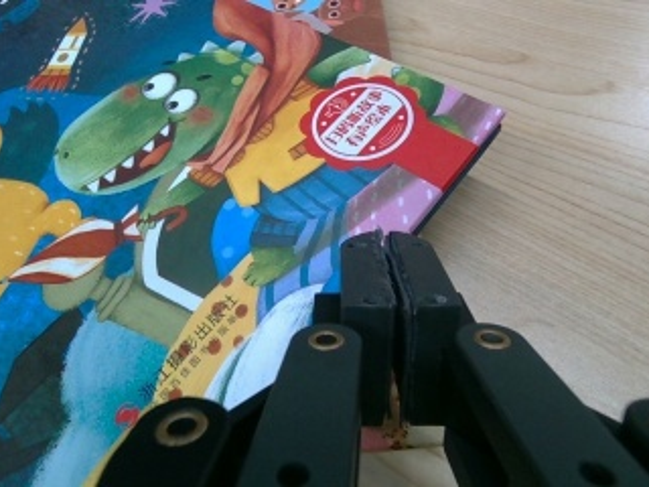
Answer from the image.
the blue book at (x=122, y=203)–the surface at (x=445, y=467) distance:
10.6 centimeters
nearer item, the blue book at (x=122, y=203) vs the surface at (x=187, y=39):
the blue book at (x=122, y=203)
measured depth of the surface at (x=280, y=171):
11.9 centimeters
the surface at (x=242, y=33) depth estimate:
16.5 centimeters
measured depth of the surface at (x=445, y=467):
10.0 centimeters
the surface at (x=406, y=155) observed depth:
11.3 centimeters
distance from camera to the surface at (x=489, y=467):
6.0 centimeters
